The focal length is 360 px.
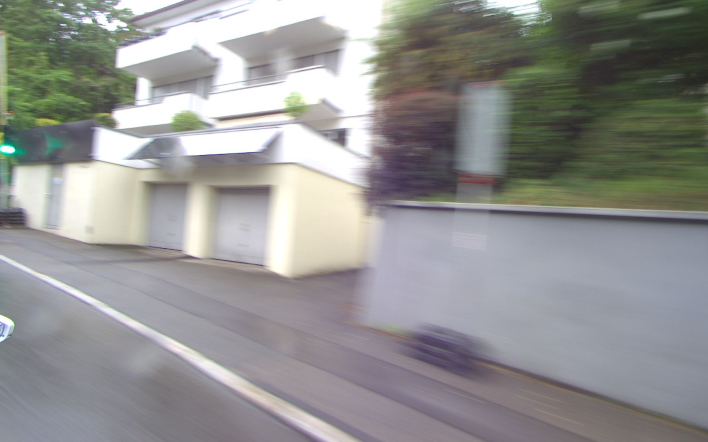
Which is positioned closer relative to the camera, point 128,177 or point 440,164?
point 440,164

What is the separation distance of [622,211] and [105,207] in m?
12.6

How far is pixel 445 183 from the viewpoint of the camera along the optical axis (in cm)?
569

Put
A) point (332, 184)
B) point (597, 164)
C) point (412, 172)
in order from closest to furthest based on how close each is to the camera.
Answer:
point (597, 164)
point (412, 172)
point (332, 184)

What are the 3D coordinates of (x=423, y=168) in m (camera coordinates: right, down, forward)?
(1.00, -0.89, 5.36)

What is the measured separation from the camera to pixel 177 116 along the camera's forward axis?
38.7 ft

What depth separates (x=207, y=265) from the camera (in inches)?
355

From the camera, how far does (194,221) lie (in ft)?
34.0

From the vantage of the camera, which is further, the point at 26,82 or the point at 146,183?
the point at 26,82

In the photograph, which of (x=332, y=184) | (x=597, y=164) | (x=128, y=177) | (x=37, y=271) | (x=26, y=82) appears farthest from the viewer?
(x=26, y=82)

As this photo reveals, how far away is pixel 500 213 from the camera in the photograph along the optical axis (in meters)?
4.26

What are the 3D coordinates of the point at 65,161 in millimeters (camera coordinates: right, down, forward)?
(-9078, -2082, 11390)

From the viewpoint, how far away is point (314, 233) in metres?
9.60

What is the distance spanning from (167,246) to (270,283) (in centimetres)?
537

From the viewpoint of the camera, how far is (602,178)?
172 inches

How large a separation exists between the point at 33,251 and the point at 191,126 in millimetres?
5455

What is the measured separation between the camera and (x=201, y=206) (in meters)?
10.2

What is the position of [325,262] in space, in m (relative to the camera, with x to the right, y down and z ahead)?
(-0.86, 0.85, 10.15)

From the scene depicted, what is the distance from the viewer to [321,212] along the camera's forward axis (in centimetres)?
990

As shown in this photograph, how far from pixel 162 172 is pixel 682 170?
11.9m

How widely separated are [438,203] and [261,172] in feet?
19.1

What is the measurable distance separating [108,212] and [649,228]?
12.8 meters

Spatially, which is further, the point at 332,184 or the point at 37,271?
the point at 332,184
